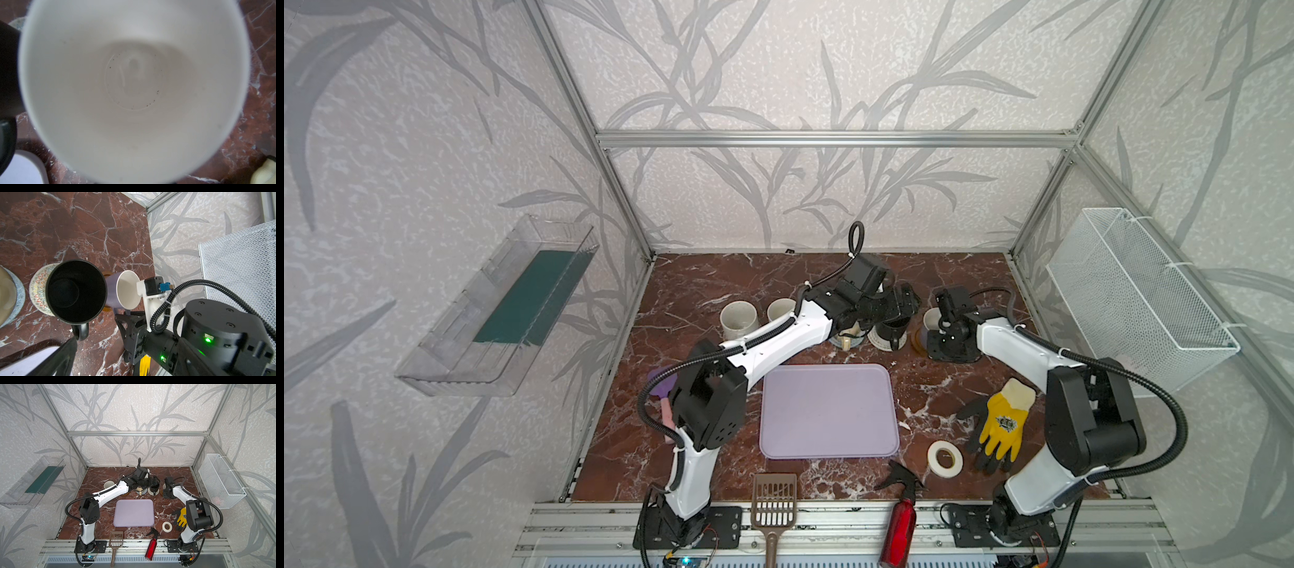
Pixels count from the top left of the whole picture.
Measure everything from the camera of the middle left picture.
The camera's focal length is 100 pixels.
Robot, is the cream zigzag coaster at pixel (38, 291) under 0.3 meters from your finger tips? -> yes
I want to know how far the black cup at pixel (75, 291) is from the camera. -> 0.238 meters
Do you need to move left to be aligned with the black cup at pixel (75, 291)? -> yes
